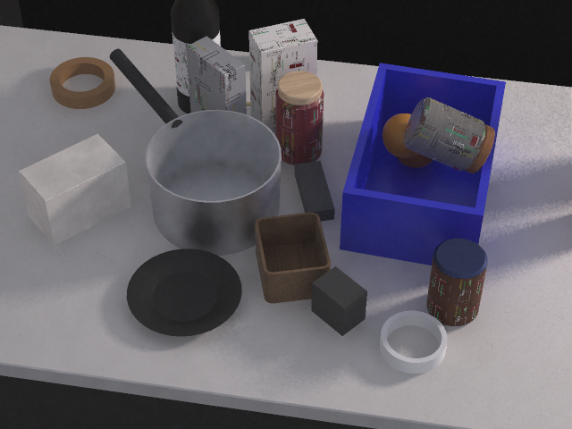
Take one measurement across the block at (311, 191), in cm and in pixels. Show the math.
Real span ≈ 4.5 cm
Endpoints: (301, 195), (328, 187)
Span in the image = √((328 − 301)² + (195 − 187)²) = 28 px
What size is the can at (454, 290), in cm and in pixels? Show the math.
Real span ≈ 12.5 cm
Endpoints: (449, 325), (463, 239)
Span in the image = √((463 − 449)² + (325 − 239)²) = 87 px
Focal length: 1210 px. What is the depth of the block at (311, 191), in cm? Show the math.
Depth = focal length × real span / span in the image = 1210 × 4.5 / 28 = 194.5 cm
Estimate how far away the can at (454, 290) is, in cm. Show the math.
Depth = focal length × real span / span in the image = 1210 × 12.5 / 87 = 173.9 cm
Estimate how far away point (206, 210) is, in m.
1.715
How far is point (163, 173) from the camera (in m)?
1.864
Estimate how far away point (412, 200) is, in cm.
170.1
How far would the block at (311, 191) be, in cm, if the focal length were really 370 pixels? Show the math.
Depth = focal length × real span / span in the image = 370 × 4.5 / 28 = 59.5 cm
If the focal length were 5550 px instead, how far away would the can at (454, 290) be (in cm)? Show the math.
Depth = focal length × real span / span in the image = 5550 × 12.5 / 87 = 797.4 cm
